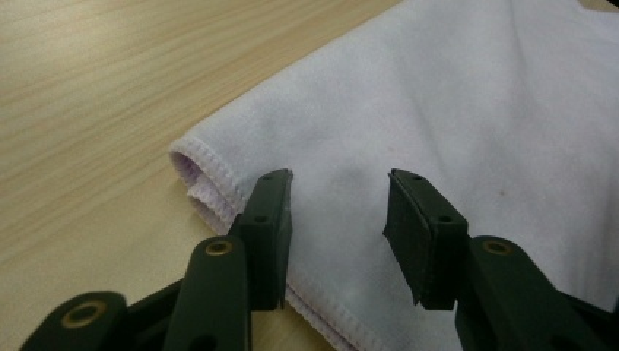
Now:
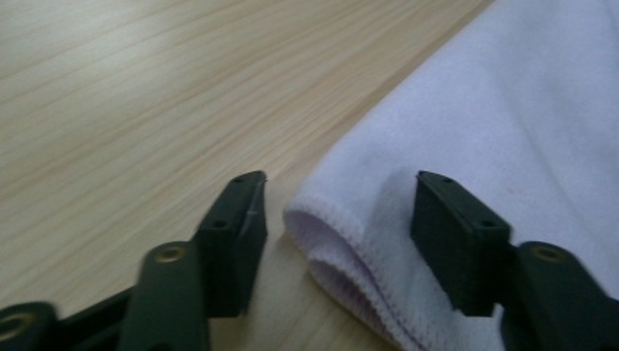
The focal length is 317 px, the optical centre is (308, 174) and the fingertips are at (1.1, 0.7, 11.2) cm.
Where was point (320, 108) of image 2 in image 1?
[239, 81]
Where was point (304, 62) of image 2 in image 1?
[230, 38]
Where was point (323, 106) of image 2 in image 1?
[243, 78]
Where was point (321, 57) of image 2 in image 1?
[247, 35]
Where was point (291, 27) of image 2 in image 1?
[221, 5]
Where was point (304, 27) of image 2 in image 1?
[234, 6]
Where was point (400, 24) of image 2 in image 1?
[328, 10]
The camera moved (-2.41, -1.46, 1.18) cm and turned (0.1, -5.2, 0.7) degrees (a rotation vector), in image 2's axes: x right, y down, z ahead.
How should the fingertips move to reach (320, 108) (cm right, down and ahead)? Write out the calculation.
In image 1: (239, 81)
Lens distortion: small
Corrected for the turn = (239, 81) rotated by (-0.1, 5.2, -0.7) degrees = (268, 84)
Shift in x = 268 - 320 = -52 px
Pixels from centre = 268 - 308 = -40 px
Depth = (focal length × move right - pixels from centre × move ahead) / shift = (317 × (-2.41) - (-40) × 1.18) / (-52) = (-763.97 - (-47.2)) / (-52) = -716.77 / (-52) = 13.8 cm
Right of the camera = (x - centre x) × depth / focal length = (320 - 308) × 13.8 / 317 = 0.5 cm
Down from the camera = (y - centre y) × depth / focal length = (108 - 174) × 13.8 / 317 = -2.9 cm
Offset = (right, down, depth) - fingertips = (0.5, -2.9, 13.8) - (1.1, 0.7, 11.2) = (-0.6, -3.6, 2.6) cm
Would closing now pinch that exact spot? no
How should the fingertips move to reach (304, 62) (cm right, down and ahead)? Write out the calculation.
In image 1: (230, 38)
Lens distortion: small
Corrected for the turn = (230, 38) rotated by (-0.1, 5.2, -0.7) degrees = (258, 42)
Shift in x = 258 - 304 = -46 px
Pixels from centre = 258 - 308 = -50 px
Depth = (focal length × move right - pixels from centre × move ahead) / shift = (317 × (-2.41) - (-50) × 1.18) / (-46) = (-763.97 - (-59)) / (-46) = -704.97 / (-46) = 15.3 cm
Right of the camera = (x - centre x) × depth / focal length = (304 - 308) × 15.3 / 317 = -0.2 cm
Down from the camera = (y - centre y) × depth / focal length = (62 - 174) × 15.3 / 317 = -5.4 cm
Offset = (right, down, depth) - fingertips = (-0.2, -5.4, 15.3) - (1.1, 0.7, 11.2) = (-1.3, -6.1, 4.1) cm
Would closing now pinch that exact spot? no
